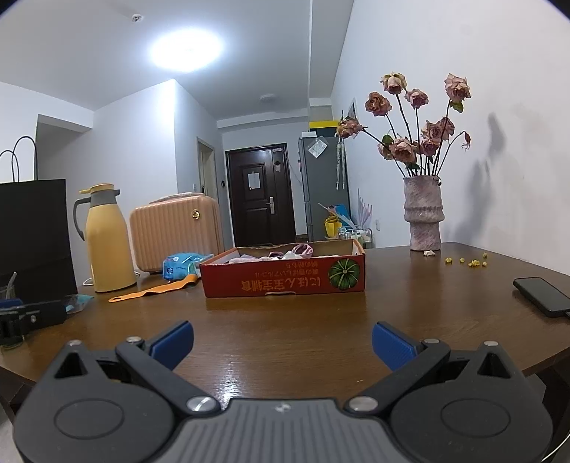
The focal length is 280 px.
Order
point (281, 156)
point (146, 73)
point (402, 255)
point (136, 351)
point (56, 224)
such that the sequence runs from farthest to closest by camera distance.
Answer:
1. point (281, 156)
2. point (146, 73)
3. point (402, 255)
4. point (56, 224)
5. point (136, 351)

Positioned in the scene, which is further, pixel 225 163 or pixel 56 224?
pixel 225 163

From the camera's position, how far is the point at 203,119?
4.073 meters

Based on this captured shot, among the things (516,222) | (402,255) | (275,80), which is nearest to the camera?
(516,222)

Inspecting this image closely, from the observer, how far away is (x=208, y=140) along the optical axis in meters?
4.297

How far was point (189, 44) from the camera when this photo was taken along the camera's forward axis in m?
2.251

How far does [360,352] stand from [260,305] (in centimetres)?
23.7

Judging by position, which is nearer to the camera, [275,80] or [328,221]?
[328,221]

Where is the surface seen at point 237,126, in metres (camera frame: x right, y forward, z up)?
(-0.887, 4.949, 2.021)

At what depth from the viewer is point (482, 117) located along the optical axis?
2.142ft

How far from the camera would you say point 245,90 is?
12.150 ft

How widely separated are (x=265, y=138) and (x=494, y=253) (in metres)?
4.893

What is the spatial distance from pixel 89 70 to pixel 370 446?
3504 millimetres

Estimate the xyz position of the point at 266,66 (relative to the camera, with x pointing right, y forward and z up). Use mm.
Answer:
(-230, 3039, 2106)

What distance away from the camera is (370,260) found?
758mm

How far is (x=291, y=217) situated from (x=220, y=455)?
16.944ft

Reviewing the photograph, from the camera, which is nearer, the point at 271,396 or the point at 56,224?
the point at 271,396

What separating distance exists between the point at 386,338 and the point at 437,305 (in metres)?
0.335

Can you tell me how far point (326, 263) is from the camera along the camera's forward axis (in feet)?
1.636

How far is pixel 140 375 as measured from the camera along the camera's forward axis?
61mm

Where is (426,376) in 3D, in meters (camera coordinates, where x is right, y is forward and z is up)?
(0.042, 0.064, -0.041)

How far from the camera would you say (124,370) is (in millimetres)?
72

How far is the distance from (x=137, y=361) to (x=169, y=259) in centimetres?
75.4
